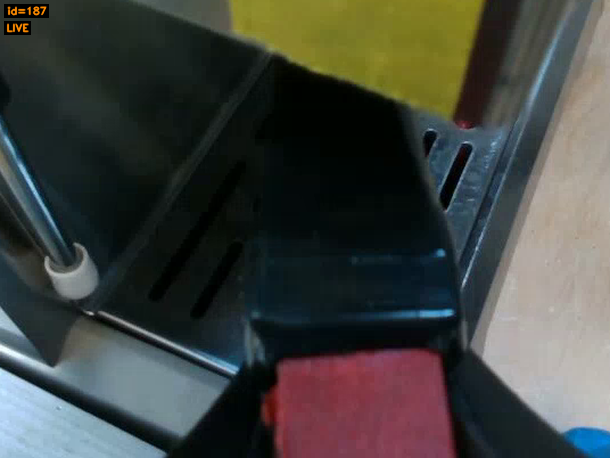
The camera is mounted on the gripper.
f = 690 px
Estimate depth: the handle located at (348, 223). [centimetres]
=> 8.4
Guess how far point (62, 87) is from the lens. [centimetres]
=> 18.1
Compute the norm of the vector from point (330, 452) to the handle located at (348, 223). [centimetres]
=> 2.7
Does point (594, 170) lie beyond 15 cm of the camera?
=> yes
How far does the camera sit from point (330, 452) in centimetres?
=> 7.3
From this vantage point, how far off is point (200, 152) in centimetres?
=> 27.4
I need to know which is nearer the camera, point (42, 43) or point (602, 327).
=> point (42, 43)
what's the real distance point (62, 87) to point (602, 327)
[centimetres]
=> 24.1
